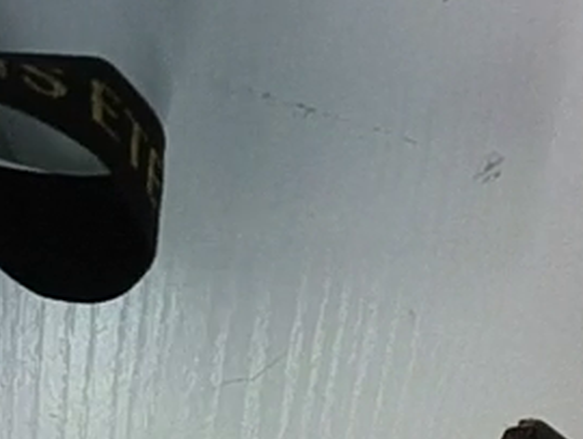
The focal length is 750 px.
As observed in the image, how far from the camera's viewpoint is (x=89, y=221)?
136 mm

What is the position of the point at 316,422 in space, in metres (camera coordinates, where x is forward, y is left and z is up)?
(0.168, -0.006, -0.047)

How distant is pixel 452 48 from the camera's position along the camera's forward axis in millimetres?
144

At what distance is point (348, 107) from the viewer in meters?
0.144

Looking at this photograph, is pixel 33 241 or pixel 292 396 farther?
pixel 292 396

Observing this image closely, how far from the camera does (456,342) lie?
0.168m

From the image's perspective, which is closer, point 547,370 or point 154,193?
point 154,193

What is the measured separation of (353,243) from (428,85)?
0.035 m

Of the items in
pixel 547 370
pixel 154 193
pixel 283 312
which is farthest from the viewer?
pixel 547 370

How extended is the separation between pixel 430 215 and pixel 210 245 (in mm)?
46

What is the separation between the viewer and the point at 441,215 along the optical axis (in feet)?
0.512

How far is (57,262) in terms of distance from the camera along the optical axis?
5.44 inches

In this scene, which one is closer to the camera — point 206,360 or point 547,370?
point 206,360

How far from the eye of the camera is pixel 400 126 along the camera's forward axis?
5.79 inches

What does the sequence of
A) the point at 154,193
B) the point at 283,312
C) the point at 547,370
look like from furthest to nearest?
the point at 547,370 → the point at 283,312 → the point at 154,193

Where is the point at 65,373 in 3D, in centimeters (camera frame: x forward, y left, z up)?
(15.1, 4.7, -3.3)

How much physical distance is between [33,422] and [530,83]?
5.08 inches

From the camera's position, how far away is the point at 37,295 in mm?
144

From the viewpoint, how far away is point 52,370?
15.0 cm

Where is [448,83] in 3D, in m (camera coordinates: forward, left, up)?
(0.146, -0.032, 0.027)

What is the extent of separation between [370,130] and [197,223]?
1.52 inches

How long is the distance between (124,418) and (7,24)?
0.286 ft

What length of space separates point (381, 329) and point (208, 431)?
0.145 feet
